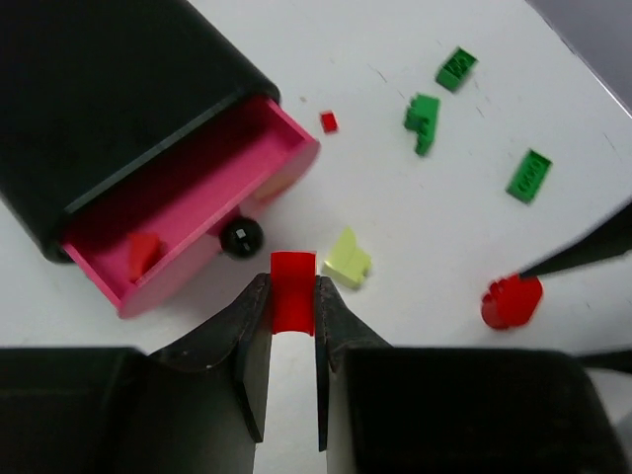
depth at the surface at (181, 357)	7.1cm
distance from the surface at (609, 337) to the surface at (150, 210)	48.1cm
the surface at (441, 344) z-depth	40.2cm
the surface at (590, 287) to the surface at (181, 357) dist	50.0cm
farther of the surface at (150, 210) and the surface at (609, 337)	the surface at (609, 337)
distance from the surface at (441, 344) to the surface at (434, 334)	1.3cm
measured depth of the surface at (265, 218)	42.9cm
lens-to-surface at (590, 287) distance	43.4cm
